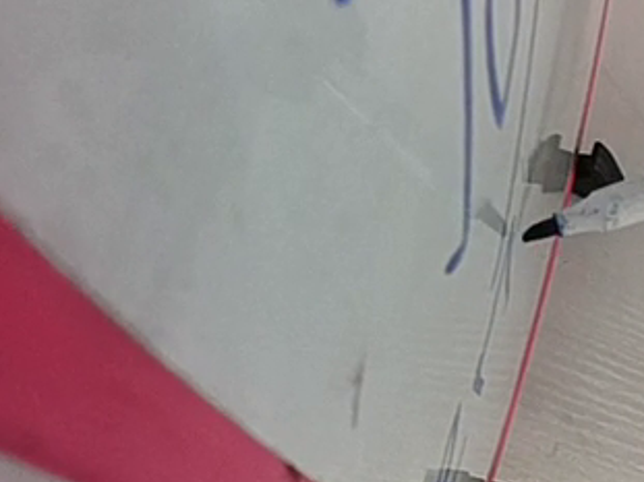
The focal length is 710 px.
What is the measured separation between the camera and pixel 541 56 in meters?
0.31

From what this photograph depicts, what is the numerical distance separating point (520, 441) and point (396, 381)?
0.218ft

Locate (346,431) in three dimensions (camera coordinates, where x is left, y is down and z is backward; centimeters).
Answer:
(-0.8, 6.4, -23.2)

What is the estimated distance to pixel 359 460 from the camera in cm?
23.6

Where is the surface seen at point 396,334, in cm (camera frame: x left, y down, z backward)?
(-2.6, 3.3, -24.8)

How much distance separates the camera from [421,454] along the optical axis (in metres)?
0.25

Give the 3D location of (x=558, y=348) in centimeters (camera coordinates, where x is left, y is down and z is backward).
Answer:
(-9.9, 4.7, -28.6)

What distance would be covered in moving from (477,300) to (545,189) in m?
0.07

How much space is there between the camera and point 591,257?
304mm

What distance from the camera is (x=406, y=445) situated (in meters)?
0.25

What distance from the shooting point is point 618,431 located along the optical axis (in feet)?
0.91

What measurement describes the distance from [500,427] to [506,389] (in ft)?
0.05

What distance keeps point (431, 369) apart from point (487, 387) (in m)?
0.03

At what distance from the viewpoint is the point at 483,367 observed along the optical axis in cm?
26.8

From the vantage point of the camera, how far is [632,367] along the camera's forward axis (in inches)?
11.28

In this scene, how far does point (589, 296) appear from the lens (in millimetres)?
296
